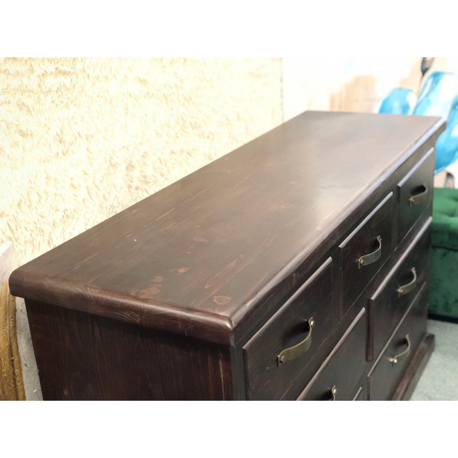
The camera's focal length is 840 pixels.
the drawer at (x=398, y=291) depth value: 8.2 feet
